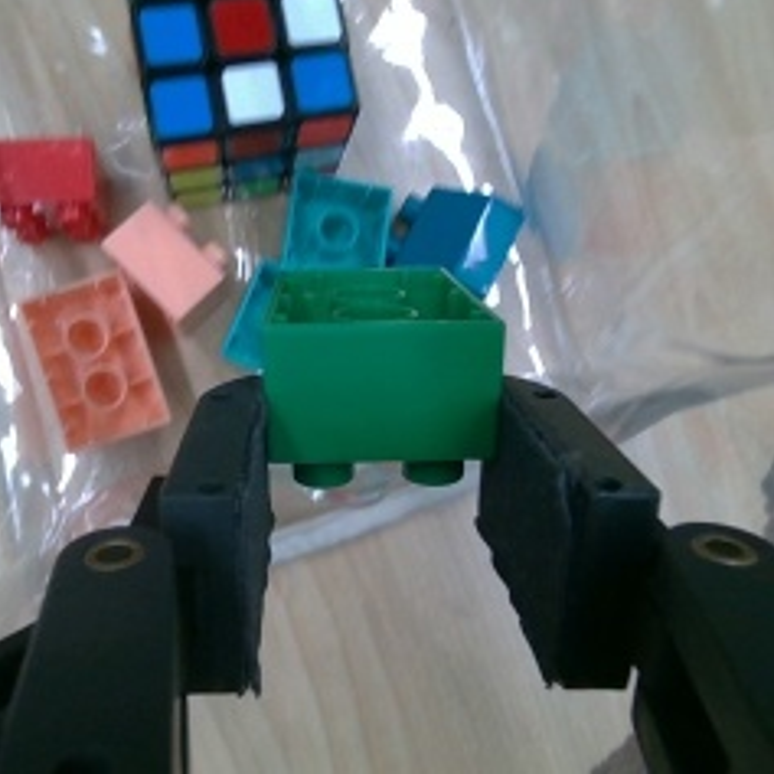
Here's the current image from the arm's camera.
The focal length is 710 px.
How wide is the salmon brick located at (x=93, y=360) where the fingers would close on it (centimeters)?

3 centimeters

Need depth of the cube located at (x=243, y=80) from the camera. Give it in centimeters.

18 centimeters

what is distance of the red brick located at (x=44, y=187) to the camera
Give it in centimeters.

20 centimeters

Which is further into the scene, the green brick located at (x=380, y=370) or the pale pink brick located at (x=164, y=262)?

the pale pink brick

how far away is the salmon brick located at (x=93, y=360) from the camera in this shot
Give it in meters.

0.21 meters

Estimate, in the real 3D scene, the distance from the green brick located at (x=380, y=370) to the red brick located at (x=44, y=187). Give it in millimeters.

147 millimeters

